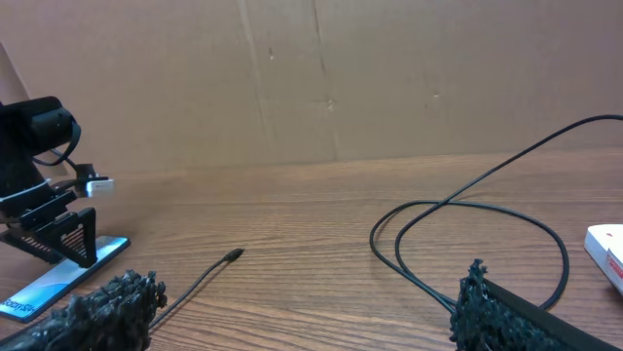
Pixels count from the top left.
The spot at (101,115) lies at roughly 79.1cm from the camera.
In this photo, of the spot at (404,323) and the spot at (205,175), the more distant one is the spot at (205,175).
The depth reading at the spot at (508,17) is 47.8cm.
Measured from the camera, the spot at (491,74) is 51.7cm away.
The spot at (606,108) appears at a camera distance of 49.1cm.
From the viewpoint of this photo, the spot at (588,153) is 50.5cm away.
